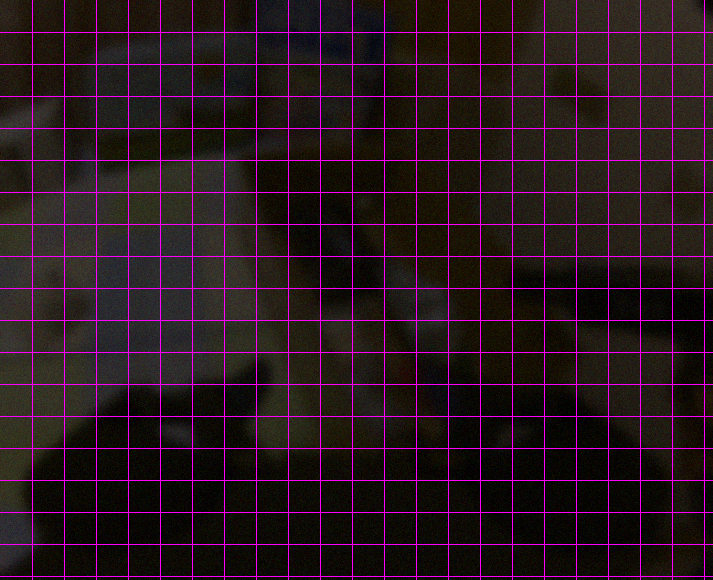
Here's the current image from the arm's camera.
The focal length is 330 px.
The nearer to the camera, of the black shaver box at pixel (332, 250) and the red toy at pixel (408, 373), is the red toy.
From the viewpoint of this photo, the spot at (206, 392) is nine centimetres away.
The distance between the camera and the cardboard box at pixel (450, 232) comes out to thirty-seven centimetres.
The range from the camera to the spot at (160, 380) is twenty-eight centimetres.
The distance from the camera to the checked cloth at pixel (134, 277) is thirty-four centimetres.
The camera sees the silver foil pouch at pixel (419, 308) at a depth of thirty-two centimetres.
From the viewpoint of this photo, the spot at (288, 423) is twenty-nine centimetres away.
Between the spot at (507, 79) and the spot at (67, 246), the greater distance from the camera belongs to the spot at (507, 79).
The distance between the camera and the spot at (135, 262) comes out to thirty-five centimetres.
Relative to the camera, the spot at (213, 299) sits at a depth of thirty-five centimetres.
